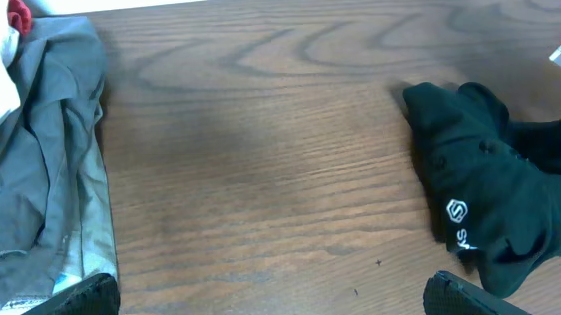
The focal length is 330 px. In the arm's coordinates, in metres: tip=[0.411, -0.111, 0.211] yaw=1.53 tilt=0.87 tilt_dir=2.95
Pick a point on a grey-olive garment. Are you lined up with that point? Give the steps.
Grey-olive garment: pixel (12, 224)
Going straight down, the gripper lands at: (231, 303)
Gap right in the picture ≈ -0.149 m
Gap up in the picture ≈ 0.044 m
Picture right, in the arm's axes = (cos(yaw), sin(yaw)) = (cos(1.53), sin(1.53)) = (0.041, 0.999)
Picture up, in the arm's axes = (-sin(yaw), cos(yaw)) = (-0.999, 0.041)
Move = gap right × picture right + gap up × picture up = -0.149 × (0.041, 0.999) + 0.044 × (-0.999, 0.041) = (-0.050, -0.147) m
New position = tip + move = (0.411, -0.111) + (-0.050, -0.147) = (0.361, -0.258) m
Length of the move = √((-0.050)² + (-0.147)²) = 0.155 m
Lined up (within 0.02 m)? 0.155 ≥ 0.02, so no
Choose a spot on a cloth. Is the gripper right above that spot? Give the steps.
Cloth: pixel (514, 207)
Going straight down, the gripper lands at: (231, 303)
Gap right in the picture ≈ 0.241 m
Gap up in the picture ≈ 0.078 m
Picture right, in the arm's axes = (cos(yaw), sin(yaw)) = (cos(1.53), sin(1.53)) = (0.041, 0.999)
Picture up, in the arm's axes = (-sin(yaw), cos(yaw)) = (-0.999, 0.041)
Move = gap right × picture right + gap up × picture up = 0.241 × (0.041, 0.999) + 0.078 × (-0.999, 0.041) = (-0.068, 0.244) m
New position = tip + move = (0.411, -0.111) + (-0.068, 0.244) = (0.343, 0.133) m
Length of the move = √((-0.068)² + 0.244²) = 0.253 m
Lined up (within 0.02 m)? 0.253 ≥ 0.02, so no
